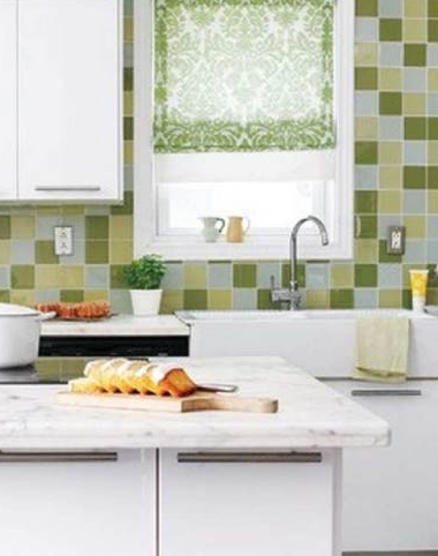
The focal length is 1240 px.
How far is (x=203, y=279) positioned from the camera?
198 inches

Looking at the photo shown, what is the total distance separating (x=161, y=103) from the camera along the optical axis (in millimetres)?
5026

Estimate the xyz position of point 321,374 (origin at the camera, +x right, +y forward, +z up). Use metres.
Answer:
(0.36, 4.35, -0.34)

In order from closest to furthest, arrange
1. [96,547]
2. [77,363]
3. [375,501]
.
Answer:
[96,547], [77,363], [375,501]

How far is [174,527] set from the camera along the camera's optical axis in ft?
6.89

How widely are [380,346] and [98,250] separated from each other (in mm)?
1286

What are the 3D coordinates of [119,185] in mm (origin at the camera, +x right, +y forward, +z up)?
(-370, 4592, 343)

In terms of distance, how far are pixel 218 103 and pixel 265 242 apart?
59cm

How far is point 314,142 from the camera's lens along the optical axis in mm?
5067

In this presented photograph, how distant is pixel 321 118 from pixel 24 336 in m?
2.67

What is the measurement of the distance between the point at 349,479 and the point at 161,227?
1364mm

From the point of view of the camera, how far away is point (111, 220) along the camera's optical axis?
4985 millimetres

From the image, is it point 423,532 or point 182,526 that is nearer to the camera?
point 182,526

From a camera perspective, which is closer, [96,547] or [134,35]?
[96,547]

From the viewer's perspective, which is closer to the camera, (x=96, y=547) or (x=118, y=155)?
(x=96, y=547)

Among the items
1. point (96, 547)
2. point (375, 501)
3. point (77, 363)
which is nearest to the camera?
point (96, 547)

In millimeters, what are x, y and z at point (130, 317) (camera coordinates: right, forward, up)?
(-337, 4718, -152)

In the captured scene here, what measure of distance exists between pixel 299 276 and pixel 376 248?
332 mm

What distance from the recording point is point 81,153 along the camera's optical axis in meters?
4.57

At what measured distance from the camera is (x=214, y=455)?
2.10m

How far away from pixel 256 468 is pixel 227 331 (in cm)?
225

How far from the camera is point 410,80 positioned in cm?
508

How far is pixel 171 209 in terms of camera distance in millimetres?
5089
